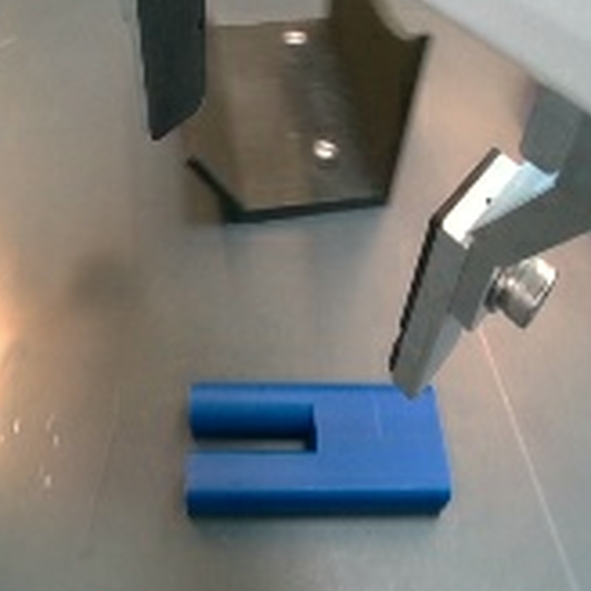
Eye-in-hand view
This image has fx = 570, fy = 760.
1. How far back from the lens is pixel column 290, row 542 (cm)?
Approx. 21.2 cm.
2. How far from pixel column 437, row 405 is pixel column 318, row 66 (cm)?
Approx. 17.1 cm.
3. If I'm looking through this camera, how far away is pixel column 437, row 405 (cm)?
Approx. 24.8 cm.
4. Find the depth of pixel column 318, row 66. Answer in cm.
Approx. 34.0 cm.
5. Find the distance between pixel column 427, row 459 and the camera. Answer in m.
Approx. 0.218 m.
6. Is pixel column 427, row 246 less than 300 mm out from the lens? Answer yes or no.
Yes.
